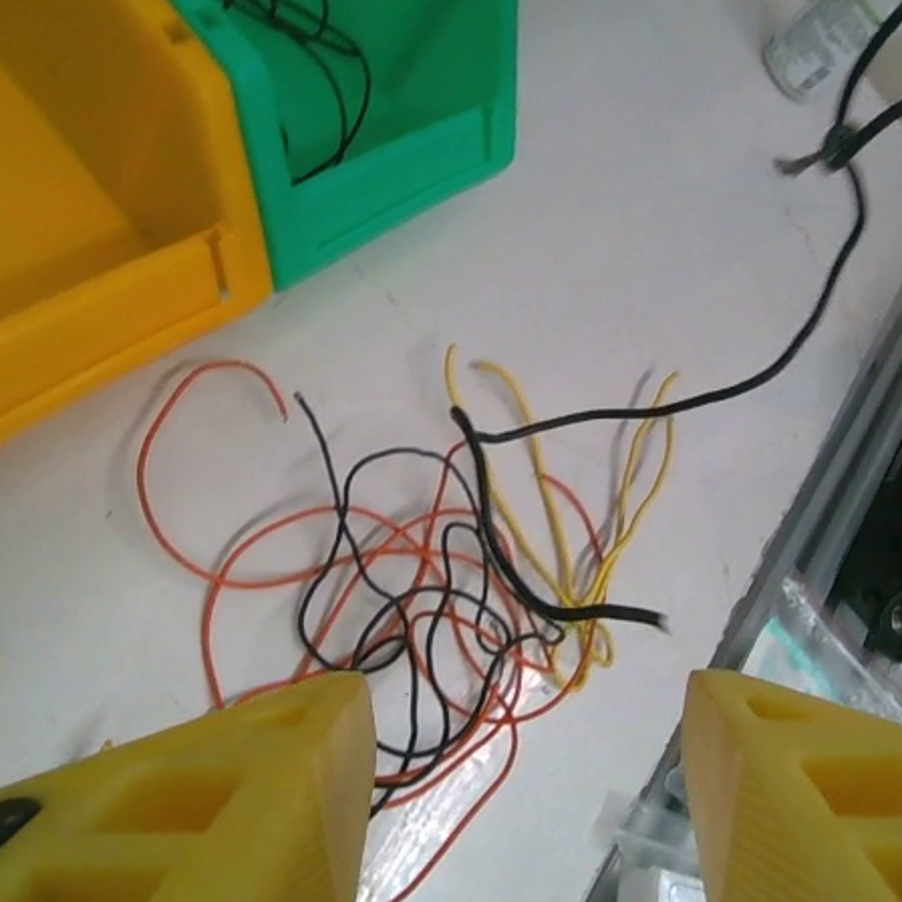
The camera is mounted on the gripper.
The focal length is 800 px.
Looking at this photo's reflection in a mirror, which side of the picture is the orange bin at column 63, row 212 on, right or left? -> right
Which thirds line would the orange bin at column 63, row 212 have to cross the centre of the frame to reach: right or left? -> right
